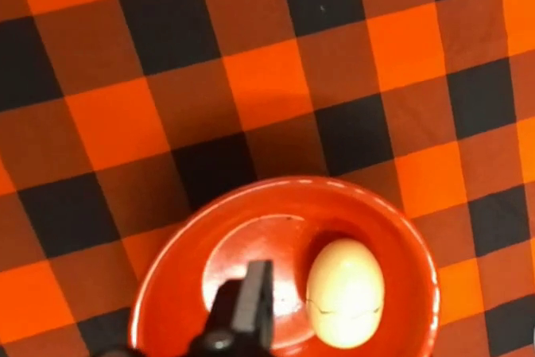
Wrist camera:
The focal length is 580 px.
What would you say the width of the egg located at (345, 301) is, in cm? I'd say 4.4 cm.
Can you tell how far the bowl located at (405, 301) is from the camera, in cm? Roughly 33.6 cm from the viewpoint.
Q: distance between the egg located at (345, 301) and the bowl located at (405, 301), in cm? Straight line: 4.0 cm.
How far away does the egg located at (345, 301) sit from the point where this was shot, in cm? I'd say 31.9 cm.
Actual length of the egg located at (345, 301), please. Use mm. Somewhere around 62 mm.
